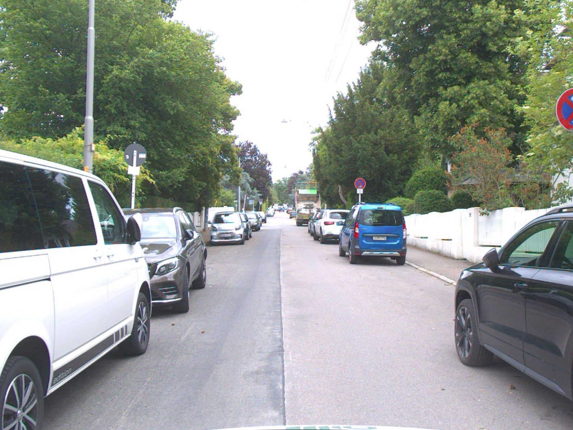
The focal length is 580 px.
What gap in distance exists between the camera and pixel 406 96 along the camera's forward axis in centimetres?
2758

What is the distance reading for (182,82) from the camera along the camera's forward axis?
21.6 meters

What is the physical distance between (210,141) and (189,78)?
5.85 metres

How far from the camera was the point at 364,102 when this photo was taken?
42.9 metres

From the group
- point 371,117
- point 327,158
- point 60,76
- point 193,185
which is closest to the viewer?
point 60,76

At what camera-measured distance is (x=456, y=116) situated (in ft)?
79.8

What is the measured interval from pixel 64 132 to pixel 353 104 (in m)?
26.0

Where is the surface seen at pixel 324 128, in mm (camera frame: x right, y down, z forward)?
(3376, -7202, 50438)

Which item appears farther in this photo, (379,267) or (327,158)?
(327,158)

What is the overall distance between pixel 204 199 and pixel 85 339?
3716 cm

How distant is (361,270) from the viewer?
15.7 m

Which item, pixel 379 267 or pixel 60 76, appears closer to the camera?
pixel 379 267

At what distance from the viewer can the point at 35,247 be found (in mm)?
3830

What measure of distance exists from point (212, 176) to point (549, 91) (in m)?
30.7

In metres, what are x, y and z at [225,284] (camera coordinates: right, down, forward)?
(-1.34, 1.44, 12.63)

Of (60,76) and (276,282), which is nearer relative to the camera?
(276,282)

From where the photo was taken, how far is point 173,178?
23.5 meters

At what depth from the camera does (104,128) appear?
21.4 meters

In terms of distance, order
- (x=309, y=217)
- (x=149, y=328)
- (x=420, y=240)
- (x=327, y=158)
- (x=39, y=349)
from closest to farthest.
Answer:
1. (x=39, y=349)
2. (x=149, y=328)
3. (x=420, y=240)
4. (x=327, y=158)
5. (x=309, y=217)

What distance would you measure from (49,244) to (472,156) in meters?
14.1

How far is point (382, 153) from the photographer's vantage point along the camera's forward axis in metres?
41.3

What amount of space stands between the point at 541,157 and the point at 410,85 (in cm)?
1848

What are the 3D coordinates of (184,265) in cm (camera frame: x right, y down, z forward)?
(-156, 73, 890)
